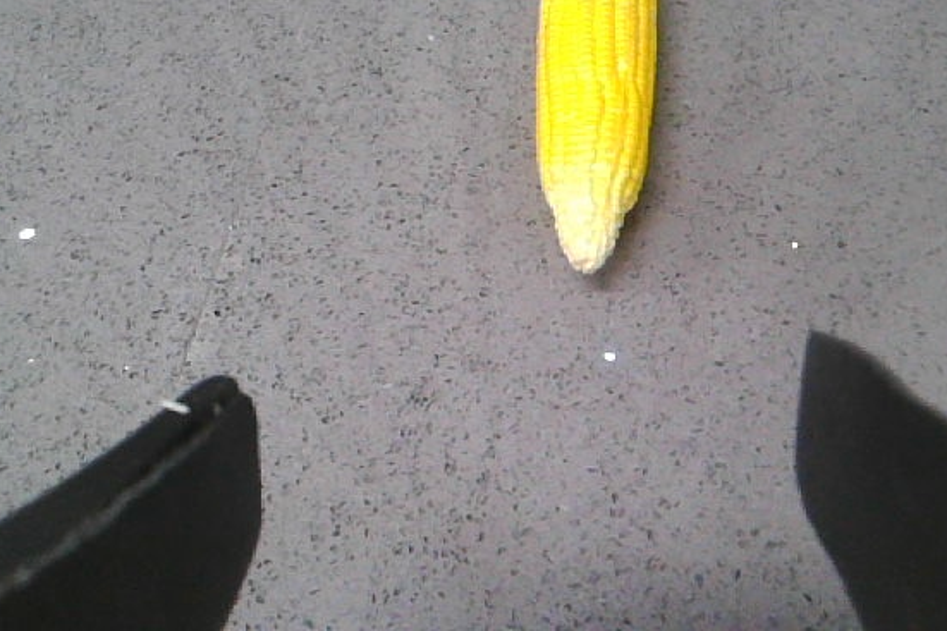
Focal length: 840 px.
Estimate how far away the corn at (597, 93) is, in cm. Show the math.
Actual size ~ 4.5 cm
Endpoints: (537, 91), (652, 96)
Size in pixels = sqrt((652 - 537)**2 + (96 - 91)**2) = 115 px
Distance = focal length * actual size / size in pixels = 840 * 4.5 / 115 = 32.9 cm
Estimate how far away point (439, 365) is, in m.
0.296
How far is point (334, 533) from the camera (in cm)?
26.1
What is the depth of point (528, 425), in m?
0.281
